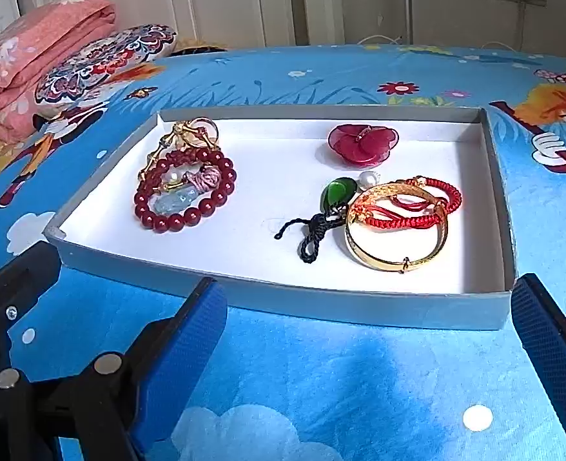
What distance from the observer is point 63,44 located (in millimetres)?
985

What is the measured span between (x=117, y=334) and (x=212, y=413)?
0.261ft

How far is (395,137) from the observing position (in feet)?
0.85

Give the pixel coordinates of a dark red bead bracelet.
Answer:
(184, 188)

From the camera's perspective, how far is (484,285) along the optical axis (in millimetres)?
184

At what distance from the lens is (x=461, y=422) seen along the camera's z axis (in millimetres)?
142

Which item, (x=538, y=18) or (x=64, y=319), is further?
(x=538, y=18)

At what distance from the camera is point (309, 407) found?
0.17 m

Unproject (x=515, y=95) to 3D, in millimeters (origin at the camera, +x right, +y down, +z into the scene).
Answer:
(223, -129, 322)

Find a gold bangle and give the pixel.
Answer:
(187, 139)

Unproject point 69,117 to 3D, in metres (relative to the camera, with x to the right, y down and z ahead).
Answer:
(-0.296, -0.136, 0.468)

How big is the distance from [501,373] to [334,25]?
78.9 centimetres

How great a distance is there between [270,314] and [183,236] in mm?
90

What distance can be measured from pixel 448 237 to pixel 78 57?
3.067 feet

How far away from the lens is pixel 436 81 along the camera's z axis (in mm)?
368

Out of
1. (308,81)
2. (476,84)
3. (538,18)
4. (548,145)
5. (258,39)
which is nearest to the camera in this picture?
(548,145)

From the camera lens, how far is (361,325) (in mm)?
190

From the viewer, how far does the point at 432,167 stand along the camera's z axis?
26.0 cm

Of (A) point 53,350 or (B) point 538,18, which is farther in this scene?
(B) point 538,18

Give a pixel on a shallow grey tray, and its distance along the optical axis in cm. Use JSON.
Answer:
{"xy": [303, 305], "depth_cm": 18.7}
